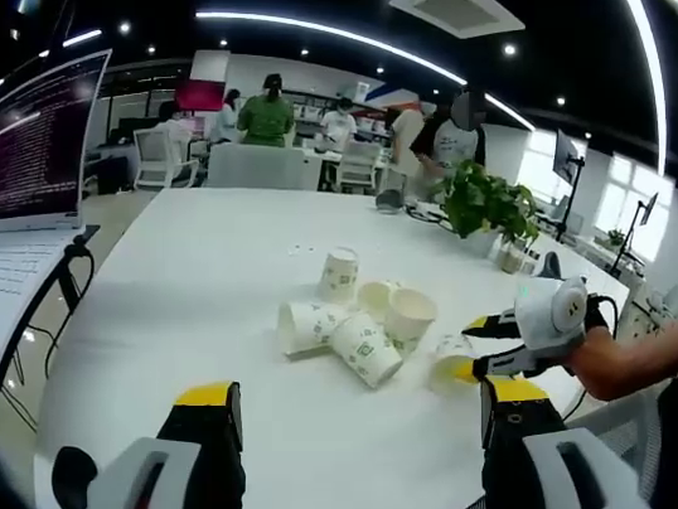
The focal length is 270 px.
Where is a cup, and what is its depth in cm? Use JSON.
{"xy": [359, 340], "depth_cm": 32.6}
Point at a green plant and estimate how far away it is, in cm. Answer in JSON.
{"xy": [480, 199], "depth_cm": 76.5}
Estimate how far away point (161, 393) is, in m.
0.224
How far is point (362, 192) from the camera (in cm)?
321.2
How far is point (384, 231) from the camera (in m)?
0.900
